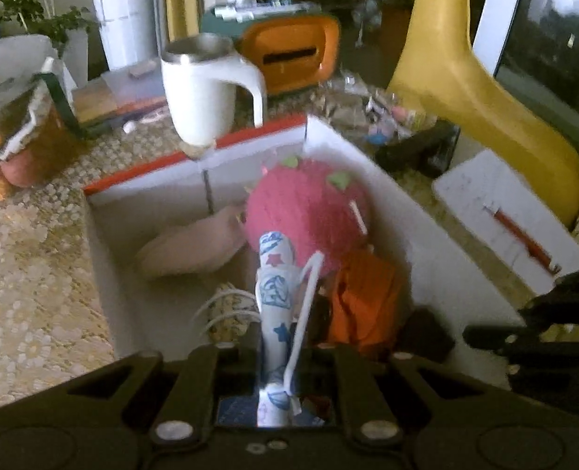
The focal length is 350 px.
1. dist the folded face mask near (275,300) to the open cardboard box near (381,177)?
16.1 cm
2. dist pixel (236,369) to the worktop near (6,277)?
36.3 cm
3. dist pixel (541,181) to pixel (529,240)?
52.6 cm
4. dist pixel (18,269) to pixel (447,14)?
101.4 cm
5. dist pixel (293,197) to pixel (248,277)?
8.2 cm
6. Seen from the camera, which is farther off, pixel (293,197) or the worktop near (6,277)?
the worktop near (6,277)
